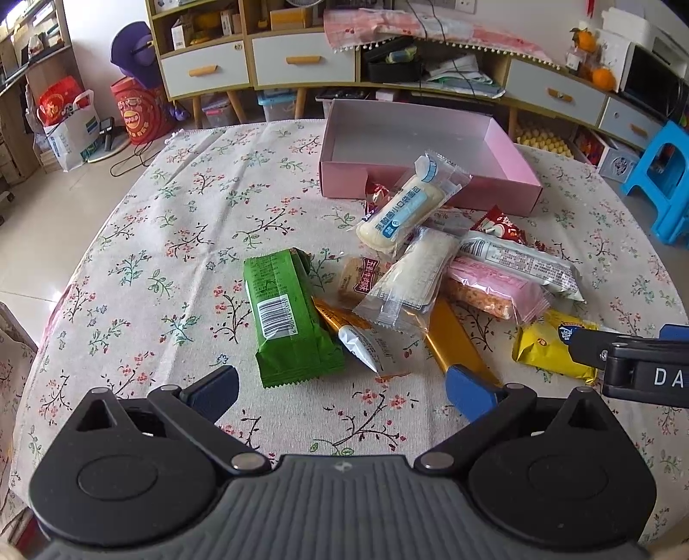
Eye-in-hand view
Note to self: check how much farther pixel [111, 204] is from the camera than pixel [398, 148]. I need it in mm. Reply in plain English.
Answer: Pixel [111, 204] sits deeper in the scene than pixel [398, 148], by 532 millimeters.
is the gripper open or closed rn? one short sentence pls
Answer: The gripper is open.
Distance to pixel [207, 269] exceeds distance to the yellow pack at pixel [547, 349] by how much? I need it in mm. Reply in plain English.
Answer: Compared with the yellow pack at pixel [547, 349], pixel [207, 269] is farther from the lens by 73 millimeters.
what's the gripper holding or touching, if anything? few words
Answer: Nothing, it's empty.
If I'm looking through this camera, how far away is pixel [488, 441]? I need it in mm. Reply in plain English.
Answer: Measured from the camera, pixel [488, 441] is 66 millimeters away.
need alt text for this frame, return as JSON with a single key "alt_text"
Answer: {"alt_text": "Wrist camera view of a black gripper with blue fingertips facing assorted packaged snacks and a pink box on a floral tablecloth."}
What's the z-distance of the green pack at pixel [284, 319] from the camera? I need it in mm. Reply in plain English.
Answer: The distance between the lens and the green pack at pixel [284, 319] is 199 millimeters.
